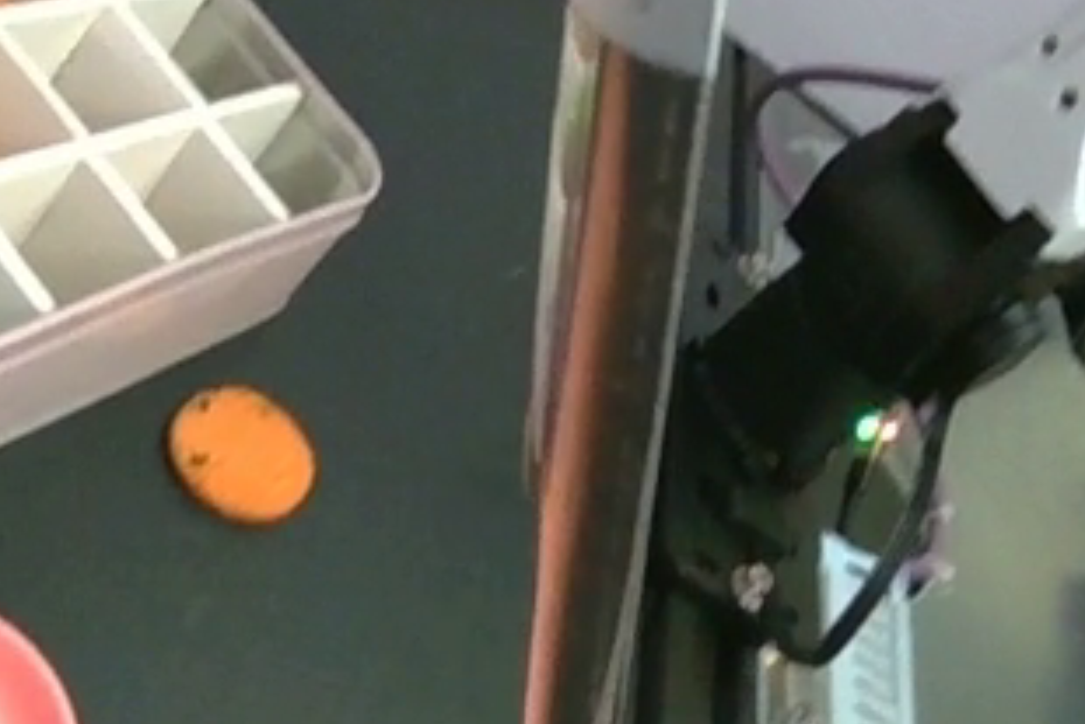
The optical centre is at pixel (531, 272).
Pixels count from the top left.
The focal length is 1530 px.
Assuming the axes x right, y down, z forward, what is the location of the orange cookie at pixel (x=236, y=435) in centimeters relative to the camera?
(-8.1, 4.5, 41.7)
